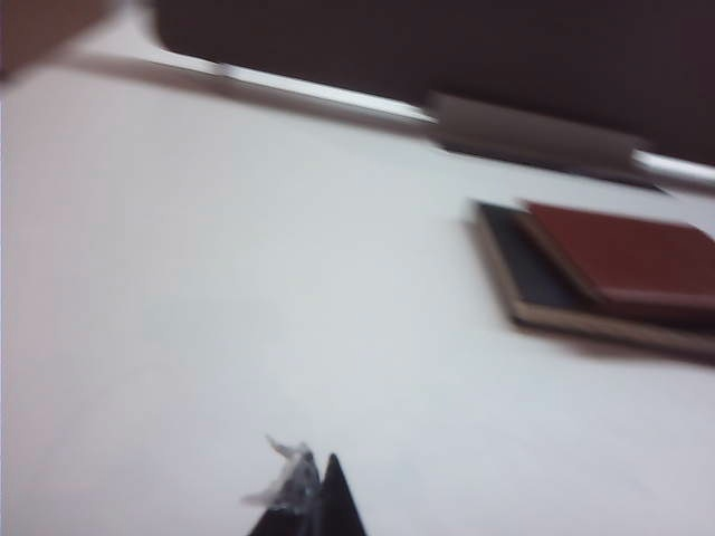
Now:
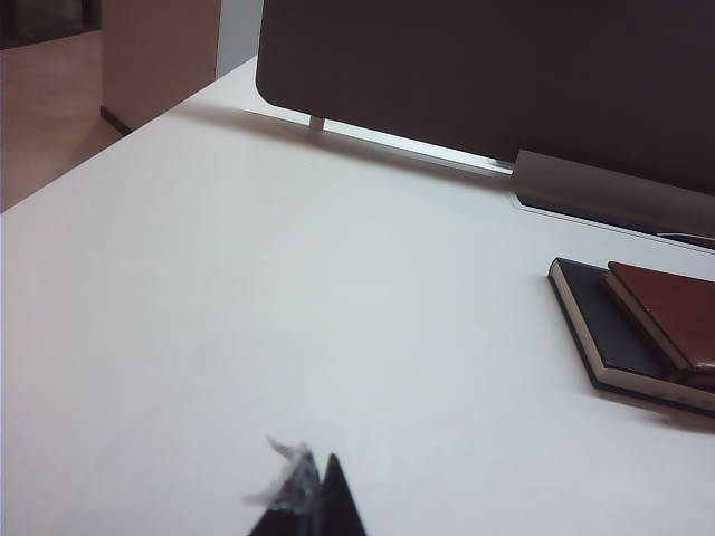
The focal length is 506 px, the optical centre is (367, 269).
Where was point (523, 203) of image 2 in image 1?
[442, 149]
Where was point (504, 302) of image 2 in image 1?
[424, 248]
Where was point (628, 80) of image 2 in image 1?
[538, 18]
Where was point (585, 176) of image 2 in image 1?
[502, 119]
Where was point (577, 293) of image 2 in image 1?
[494, 234]
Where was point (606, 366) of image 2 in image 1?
[522, 303]
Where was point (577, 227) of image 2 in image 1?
[495, 169]
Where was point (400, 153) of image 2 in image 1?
[312, 101]
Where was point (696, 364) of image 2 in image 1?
[605, 294]
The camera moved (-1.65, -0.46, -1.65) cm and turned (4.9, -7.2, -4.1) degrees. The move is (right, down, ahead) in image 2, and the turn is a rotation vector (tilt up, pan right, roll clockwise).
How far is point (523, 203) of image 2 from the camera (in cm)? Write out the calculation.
In image 1: (442, 149)
Lens distortion: small
Corrected for the turn = (442, 149) rotated by (-4.9, 7.2, 4.1) degrees = (514, 199)
Disparity in x = 514 - 523 = -9 px, too small to triangulate
Depth ≈ 72.5 cm
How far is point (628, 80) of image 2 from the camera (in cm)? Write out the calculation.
In image 1: (538, 18)
Lens distortion: small
Corrected for the turn = (538, 18) rotated by (-4.9, 7.2, 4.1) degrees = (621, 73)
Disparity in x = 621 - 628 = -7 px, too small to triangulate
Depth ≈ 73.1 cm
